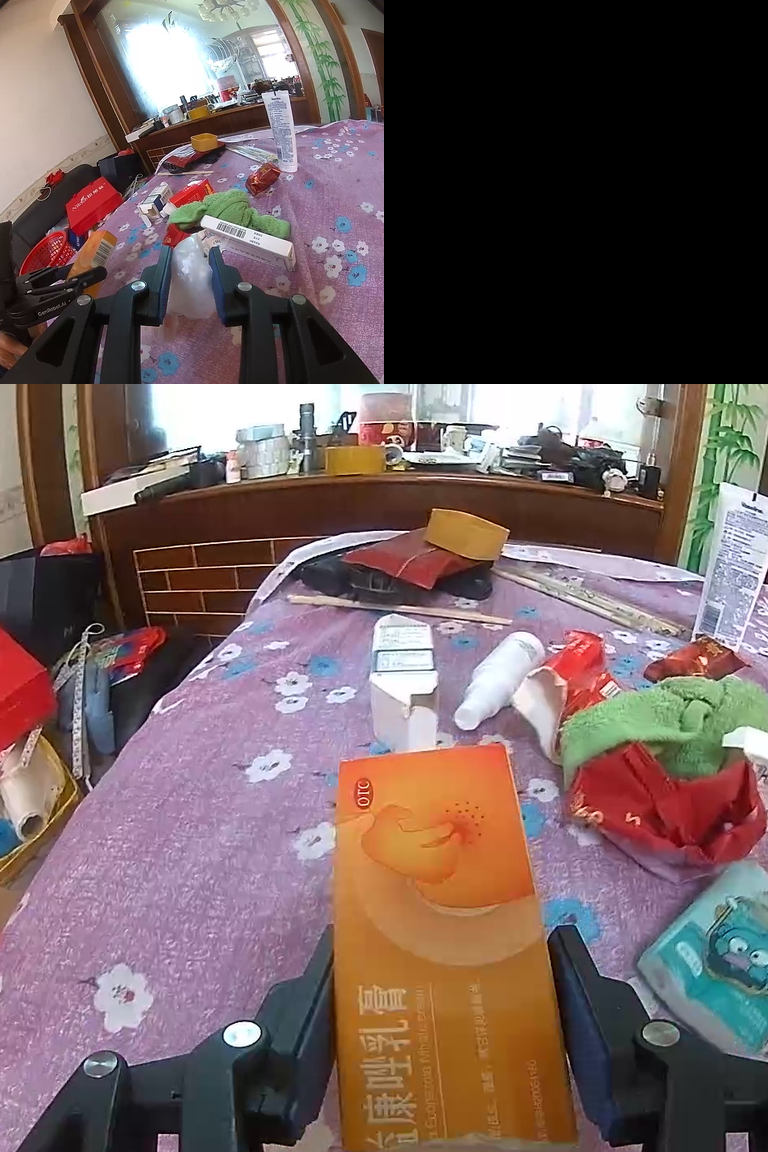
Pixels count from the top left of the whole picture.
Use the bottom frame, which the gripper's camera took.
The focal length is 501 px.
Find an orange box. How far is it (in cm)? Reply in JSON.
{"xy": [448, 942], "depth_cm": 10.2}
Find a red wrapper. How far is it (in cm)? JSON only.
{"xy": [659, 809], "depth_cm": 19.7}
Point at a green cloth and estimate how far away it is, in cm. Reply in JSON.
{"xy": [680, 719], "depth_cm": 21.9}
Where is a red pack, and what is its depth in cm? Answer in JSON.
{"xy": [574, 679], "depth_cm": 24.1}
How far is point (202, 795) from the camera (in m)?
0.221
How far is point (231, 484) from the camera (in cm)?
71.8
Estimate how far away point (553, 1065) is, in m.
0.086
